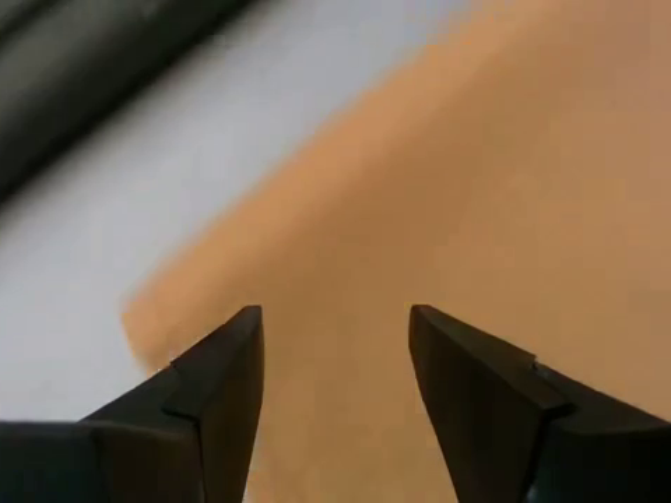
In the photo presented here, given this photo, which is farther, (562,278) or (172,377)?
(562,278)

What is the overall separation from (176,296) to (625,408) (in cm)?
12.3

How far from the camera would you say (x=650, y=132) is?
15.0 centimetres

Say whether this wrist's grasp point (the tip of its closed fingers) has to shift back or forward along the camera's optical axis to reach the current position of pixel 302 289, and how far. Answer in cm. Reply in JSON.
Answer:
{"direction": "forward", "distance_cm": 3.5}

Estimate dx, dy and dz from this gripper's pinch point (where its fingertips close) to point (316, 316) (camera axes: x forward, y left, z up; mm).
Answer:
(33, 7, 0)

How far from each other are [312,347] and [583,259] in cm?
8.6

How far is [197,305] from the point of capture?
145 mm

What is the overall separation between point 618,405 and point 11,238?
0.179 m

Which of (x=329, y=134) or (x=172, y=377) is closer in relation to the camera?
(x=172, y=377)

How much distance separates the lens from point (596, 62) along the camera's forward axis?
156 mm

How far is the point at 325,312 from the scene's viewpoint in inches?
5.63

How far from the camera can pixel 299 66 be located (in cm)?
16.2

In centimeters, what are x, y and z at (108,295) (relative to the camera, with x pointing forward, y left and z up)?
(14.7, 7.7, -1.5)

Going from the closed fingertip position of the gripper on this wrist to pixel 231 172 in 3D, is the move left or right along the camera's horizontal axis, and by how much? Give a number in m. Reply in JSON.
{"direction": "left", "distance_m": 0.037}

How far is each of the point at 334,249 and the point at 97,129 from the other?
99 millimetres

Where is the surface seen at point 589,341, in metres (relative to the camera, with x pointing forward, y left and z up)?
(0.137, -0.073, -0.026)

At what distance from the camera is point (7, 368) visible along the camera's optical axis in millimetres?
142

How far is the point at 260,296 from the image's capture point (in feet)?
0.475

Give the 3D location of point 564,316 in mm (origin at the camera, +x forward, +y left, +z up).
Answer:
(139, -67, -19)

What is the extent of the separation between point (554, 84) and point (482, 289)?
0.073 m

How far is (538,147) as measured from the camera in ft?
0.495

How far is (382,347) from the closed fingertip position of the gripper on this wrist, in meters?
0.034

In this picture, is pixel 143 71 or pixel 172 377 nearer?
pixel 172 377

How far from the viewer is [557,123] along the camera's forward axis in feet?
0.499

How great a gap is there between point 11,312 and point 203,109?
9.8 cm
